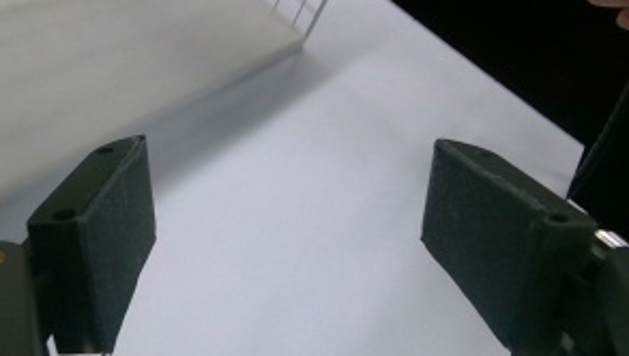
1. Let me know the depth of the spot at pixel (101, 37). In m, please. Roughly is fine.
0.33 m.
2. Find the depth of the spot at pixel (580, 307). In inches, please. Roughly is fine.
3 in.
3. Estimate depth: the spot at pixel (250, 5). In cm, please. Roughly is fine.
44 cm.
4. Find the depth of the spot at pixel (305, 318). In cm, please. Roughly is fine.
29 cm.
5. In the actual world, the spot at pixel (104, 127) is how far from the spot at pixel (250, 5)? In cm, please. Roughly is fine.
21 cm.
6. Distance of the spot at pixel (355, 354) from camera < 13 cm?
Nope.
